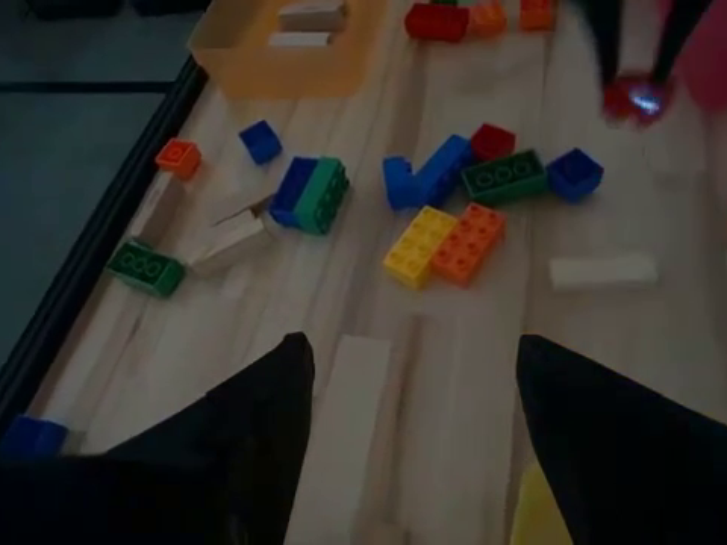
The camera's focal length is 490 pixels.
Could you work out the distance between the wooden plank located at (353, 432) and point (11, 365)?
299 mm
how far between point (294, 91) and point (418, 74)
136 mm
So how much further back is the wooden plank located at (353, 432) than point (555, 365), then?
254 mm
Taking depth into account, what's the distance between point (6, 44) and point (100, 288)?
2900 mm
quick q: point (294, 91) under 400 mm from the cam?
no
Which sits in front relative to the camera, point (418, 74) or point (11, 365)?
point (11, 365)
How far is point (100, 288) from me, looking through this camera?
463 mm
